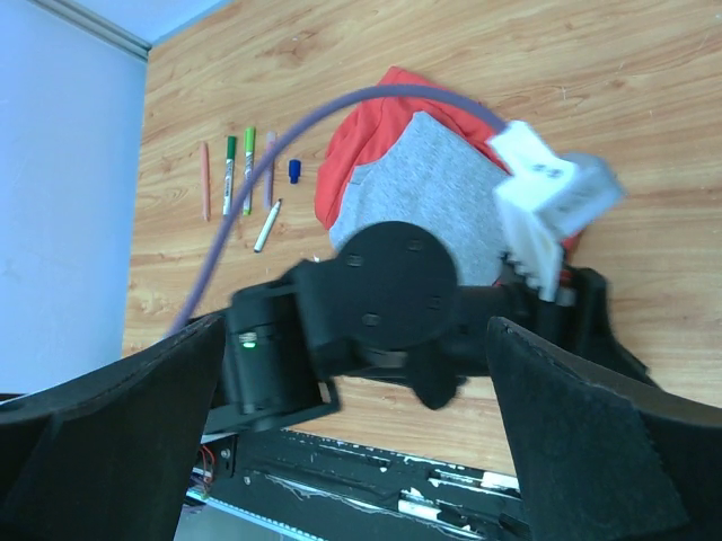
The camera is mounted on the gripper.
pixel (x=80, y=60) camera range (inches): 33.7
distance pixel (x=425, y=381) to pixel (x=80, y=60) (inches): 38.1
camera-to-pixel (x=425, y=381) distance (inches): 9.6
camera depth of pixel (x=463, y=344) (inches): 9.8
which nearer pixel (x=525, y=136) or pixel (x=59, y=21): pixel (x=525, y=136)
depth to pixel (x=448, y=233) (inches): 17.5
